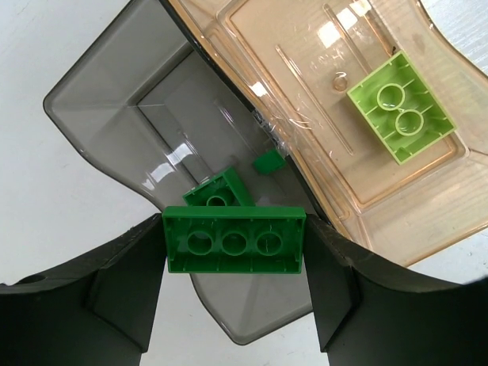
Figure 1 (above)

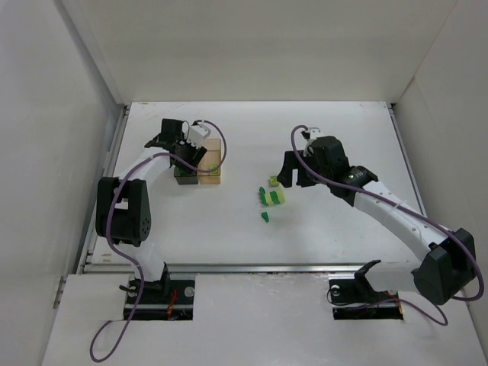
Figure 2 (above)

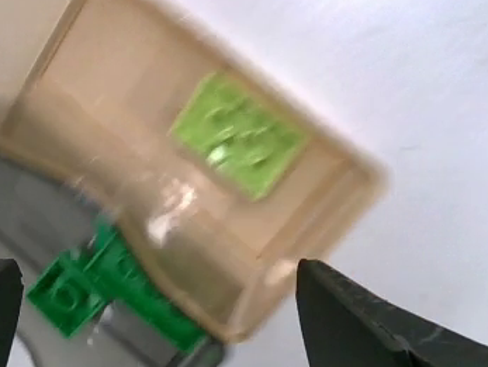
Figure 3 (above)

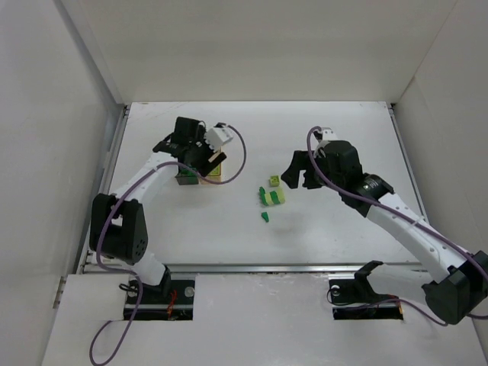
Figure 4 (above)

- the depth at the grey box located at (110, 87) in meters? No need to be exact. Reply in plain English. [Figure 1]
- The camera sees the grey box located at (110, 87) at a depth of 0.17 m.
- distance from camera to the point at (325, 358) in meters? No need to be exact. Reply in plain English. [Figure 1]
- The distance between the lens and the point at (325, 358) is 0.10 m.
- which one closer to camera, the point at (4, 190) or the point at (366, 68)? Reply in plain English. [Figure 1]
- Between the point at (4, 190) and the point at (366, 68), the lens is nearest to the point at (366, 68).
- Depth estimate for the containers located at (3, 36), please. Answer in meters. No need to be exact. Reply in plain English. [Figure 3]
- The depth of the containers located at (3, 36) is 0.23 m.
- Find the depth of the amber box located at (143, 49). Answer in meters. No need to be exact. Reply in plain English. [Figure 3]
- Looking through the camera, the amber box located at (143, 49) is about 0.25 m away.
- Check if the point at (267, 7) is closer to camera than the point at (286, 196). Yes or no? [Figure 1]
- yes
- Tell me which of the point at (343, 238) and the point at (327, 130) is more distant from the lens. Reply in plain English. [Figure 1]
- Comparing the point at (343, 238) with the point at (327, 130), the object at greater depth is the point at (327, 130).
